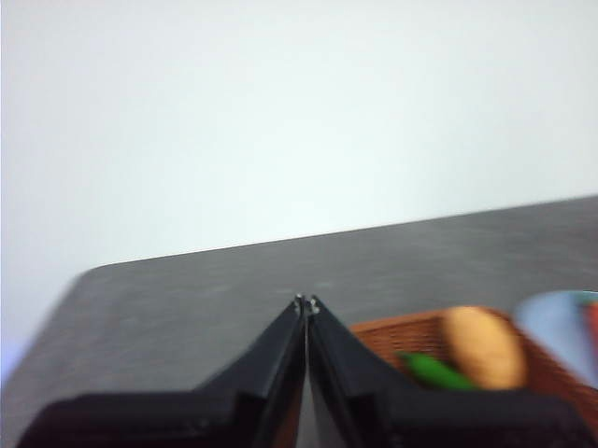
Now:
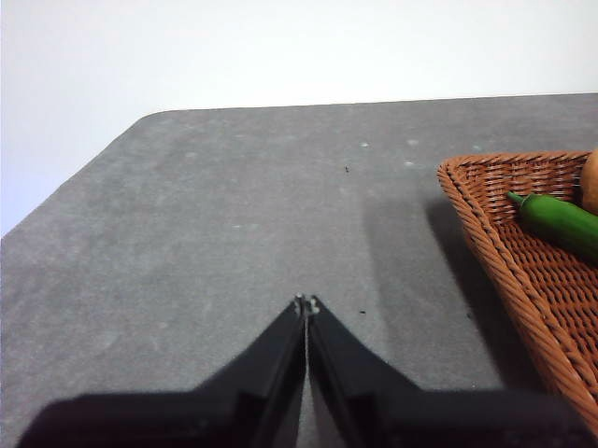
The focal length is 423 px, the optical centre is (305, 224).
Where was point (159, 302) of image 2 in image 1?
out of view
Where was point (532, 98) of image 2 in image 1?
[414, 224]
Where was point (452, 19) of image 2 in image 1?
[341, 172]
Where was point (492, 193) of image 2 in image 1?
[382, 351]
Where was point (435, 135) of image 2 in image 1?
[340, 275]
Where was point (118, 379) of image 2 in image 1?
out of view
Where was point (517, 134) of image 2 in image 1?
[403, 268]
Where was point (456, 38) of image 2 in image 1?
[347, 185]
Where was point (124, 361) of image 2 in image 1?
out of view
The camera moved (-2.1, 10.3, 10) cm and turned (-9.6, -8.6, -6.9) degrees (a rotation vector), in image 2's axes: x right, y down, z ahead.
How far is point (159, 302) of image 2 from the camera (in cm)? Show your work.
Same point in image 1: out of view, so can't triangulate
Depth ≈ 31.9 cm
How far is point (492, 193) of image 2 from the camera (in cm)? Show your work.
Same point in image 1: (382, 351)
Lens distortion: small
Corrected for the turn = (382, 351) rotated by (9.6, 8.6, 6.9) degrees = (434, 292)
Shift in y = 292 − 193 = 99 px
Pixels from centre = 292 − 224 = 68 px
Depth = (focal length × move down − pixels from centre × move ahead) / shift = (423 × 10.3 − 68 × 10) / 99 = (4356.9 − 680) / 99 = 3676.9 / 99 = 37.1 cm
